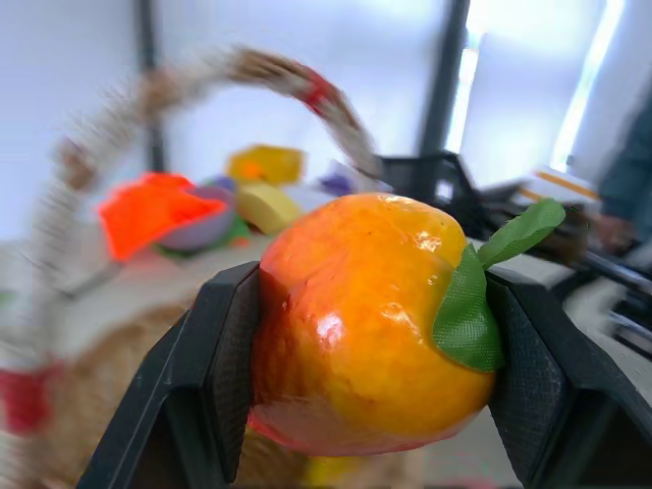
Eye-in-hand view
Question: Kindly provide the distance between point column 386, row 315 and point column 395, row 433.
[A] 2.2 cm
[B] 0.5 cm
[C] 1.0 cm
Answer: A

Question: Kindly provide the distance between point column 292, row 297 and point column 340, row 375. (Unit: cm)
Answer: 2.0 cm

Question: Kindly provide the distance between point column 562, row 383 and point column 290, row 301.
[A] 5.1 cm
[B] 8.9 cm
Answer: A

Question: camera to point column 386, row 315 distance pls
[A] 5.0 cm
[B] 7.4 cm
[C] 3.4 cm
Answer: B

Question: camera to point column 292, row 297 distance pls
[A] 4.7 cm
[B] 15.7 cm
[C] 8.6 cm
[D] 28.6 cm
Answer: C

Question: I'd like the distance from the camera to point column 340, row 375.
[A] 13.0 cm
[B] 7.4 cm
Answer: B

